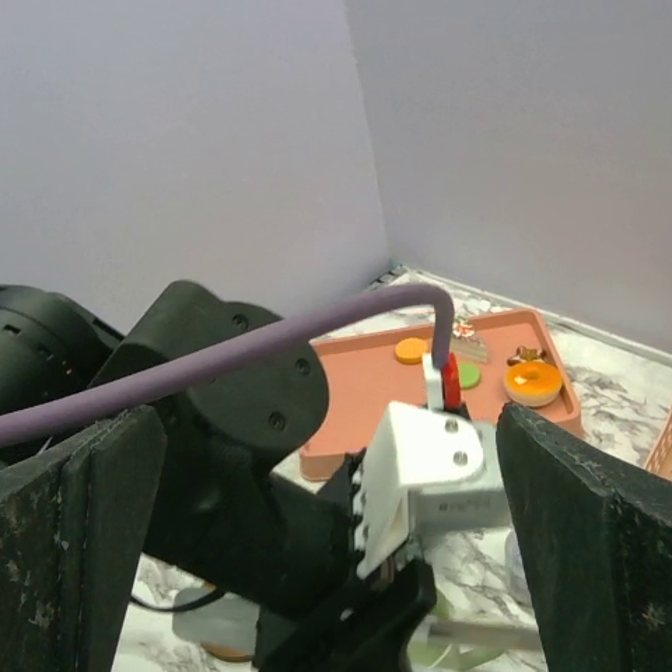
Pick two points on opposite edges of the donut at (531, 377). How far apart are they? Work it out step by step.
True size ~ 6.7 cm
Opposite edges: (504, 383), (562, 383)
Apparent size = 562 - 504 = 58 px
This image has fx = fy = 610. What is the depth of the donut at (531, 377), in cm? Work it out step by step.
Depth = focal length * true size / apparent size = 610 * 6.7 / 58 = 70.5 cm
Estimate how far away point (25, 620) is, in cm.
8.7
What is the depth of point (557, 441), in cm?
11.1
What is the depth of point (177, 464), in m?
0.20
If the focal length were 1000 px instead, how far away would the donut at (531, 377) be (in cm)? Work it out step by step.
Depth = focal length * true size / apparent size = 1000 * 6.7 / 58 = 115.5 cm
